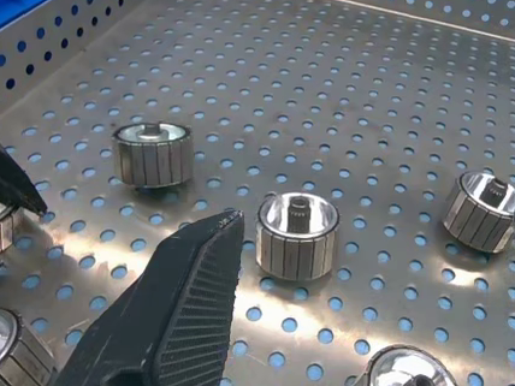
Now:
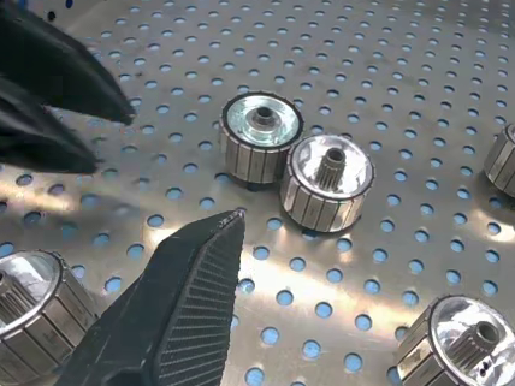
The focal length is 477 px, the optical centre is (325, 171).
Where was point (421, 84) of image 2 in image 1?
[386, 130]
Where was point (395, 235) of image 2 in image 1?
[351, 283]
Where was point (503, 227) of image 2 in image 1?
[458, 273]
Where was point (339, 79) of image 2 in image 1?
[306, 127]
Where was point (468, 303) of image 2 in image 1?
[410, 355]
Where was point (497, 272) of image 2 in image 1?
[449, 319]
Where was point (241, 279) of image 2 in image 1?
hidden
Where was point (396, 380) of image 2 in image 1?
out of view
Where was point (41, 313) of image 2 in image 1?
out of view
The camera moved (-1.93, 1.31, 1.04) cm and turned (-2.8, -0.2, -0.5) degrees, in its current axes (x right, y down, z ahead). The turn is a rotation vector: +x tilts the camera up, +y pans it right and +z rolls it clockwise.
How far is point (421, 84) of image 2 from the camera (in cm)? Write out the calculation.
Match in image 1: (386, 130)
Lens distortion: small
With the camera's turn undone = (386, 130) rotated by (2.8, 0.2, 0.5) degrees = (388, 107)
Parallax in x = 388 - 421 = -33 px
Pixels from centre = 388 - 325 = 63 px
Depth = (focal length * move right - pixels from centre * move ahead) / parallax = (477 * (-1.93) - 63 * 1.04) / (-33) = (-920.61 - 65.52) / (-33) = -986.13 / (-33) = 29.9 cm
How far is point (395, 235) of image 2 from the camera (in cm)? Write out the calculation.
Match in image 1: (351, 283)
Lens distortion: small
With the camera's turn undone = (351, 283) rotated by (2.8, 0.2, 0.5) degrees = (352, 259)
Parallax in x = 352 - 395 = -43 px
Pixels from centre = 352 - 325 = 27 px
Depth = (focal length * move right - pixels from centre * move ahead) / parallax = (477 * (-1.93) - 27 * 1.04) / (-43) = (-920.61 - 28.08) / (-43) = -948.69 / (-43) = 22.1 cm
